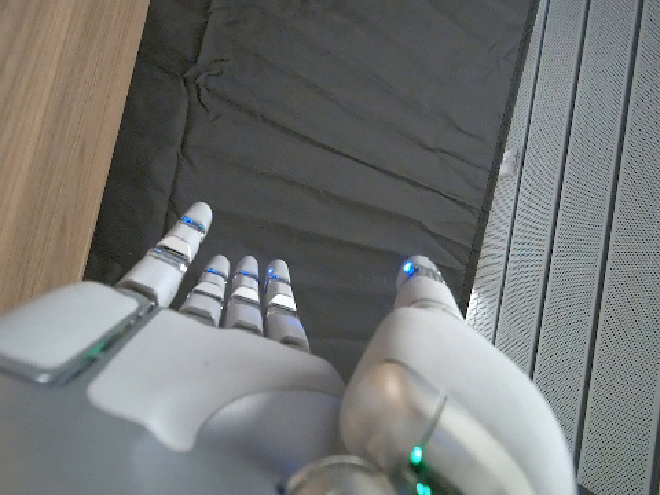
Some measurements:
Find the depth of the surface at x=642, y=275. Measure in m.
Its depth is about 1.13 meters.

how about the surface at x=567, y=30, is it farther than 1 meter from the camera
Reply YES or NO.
YES

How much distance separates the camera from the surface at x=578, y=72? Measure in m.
Roughly 1.48 meters from the viewpoint.

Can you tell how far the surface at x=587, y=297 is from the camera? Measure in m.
It's 1.26 meters away.

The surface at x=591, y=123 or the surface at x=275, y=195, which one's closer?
The surface at x=275, y=195 is closer to the camera.

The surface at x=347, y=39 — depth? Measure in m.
Roughly 0.67 meters from the viewpoint.

